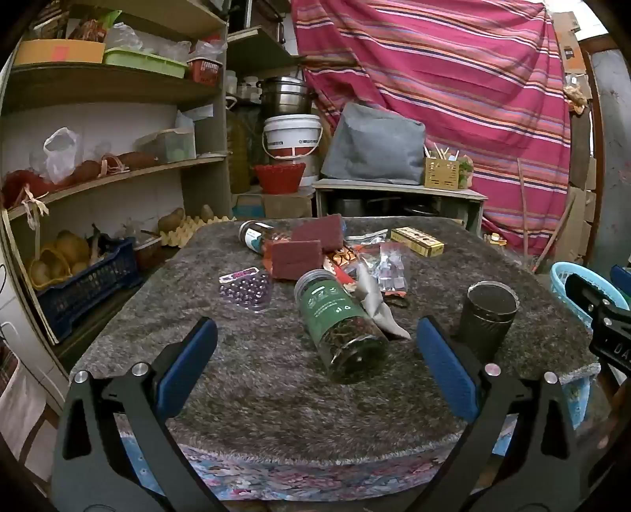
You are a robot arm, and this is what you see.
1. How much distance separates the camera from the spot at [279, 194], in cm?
100.3
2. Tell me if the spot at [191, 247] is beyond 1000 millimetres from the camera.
nope
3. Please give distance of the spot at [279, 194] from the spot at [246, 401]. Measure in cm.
91.0
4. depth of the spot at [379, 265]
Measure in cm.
35.2
